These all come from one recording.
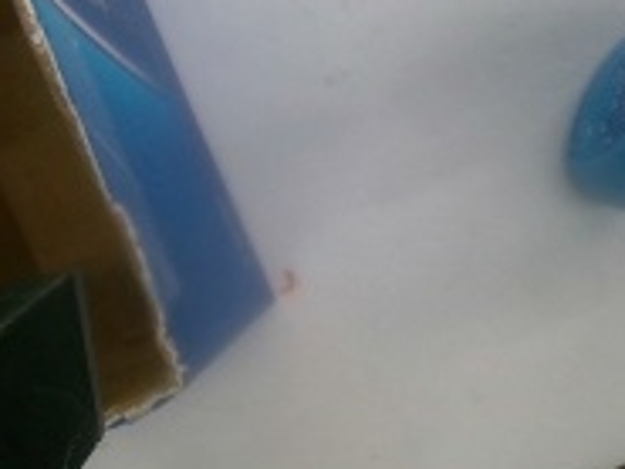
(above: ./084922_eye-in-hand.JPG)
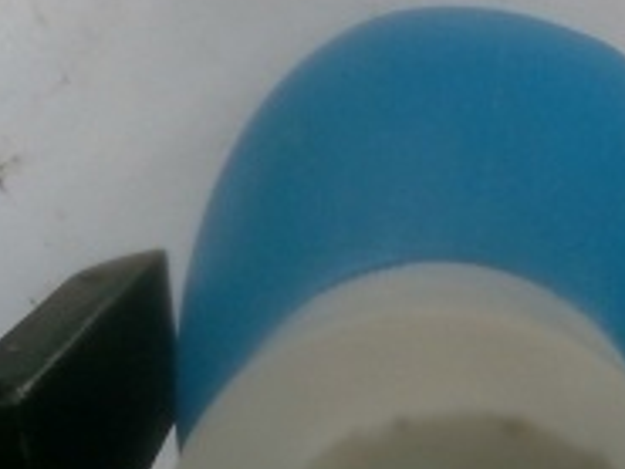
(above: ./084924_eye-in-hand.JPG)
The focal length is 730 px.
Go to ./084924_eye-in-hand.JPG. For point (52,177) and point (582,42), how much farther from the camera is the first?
41 mm
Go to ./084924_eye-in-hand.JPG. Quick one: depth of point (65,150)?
240 mm
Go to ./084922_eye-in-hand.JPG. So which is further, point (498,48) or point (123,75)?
point (498,48)
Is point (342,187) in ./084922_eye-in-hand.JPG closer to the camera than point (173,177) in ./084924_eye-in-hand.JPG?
no
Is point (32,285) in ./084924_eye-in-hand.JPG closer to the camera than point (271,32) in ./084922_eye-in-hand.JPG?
yes
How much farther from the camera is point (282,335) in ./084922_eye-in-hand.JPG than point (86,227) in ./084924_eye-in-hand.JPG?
99 mm
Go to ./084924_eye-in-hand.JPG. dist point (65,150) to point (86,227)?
25 mm
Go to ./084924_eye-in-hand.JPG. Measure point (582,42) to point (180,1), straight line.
118 mm
